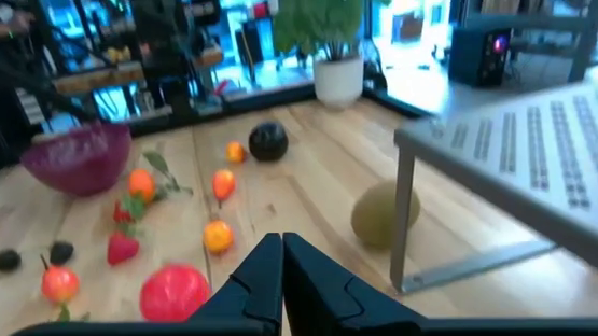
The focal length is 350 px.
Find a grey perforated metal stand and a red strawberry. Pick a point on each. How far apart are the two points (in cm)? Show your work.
Grey perforated metal stand: pixel (528, 166), depth ≈ 15.8 cm
Red strawberry: pixel (123, 246), depth ≈ 35.5 cm
Gap across the image ≈ 26.5 cm
Depth gap = 35.5 - 15.8 = 19.7 cm
Total distance = sqrt(gap across the image^2 + depth gap^2) = sqrt(26.5^2 + 19.7^2) = 33.0 cm
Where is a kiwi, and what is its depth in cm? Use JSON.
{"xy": [372, 221], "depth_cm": 30.8}
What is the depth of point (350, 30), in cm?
55.7
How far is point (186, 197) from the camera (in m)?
0.464
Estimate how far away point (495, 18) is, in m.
3.030
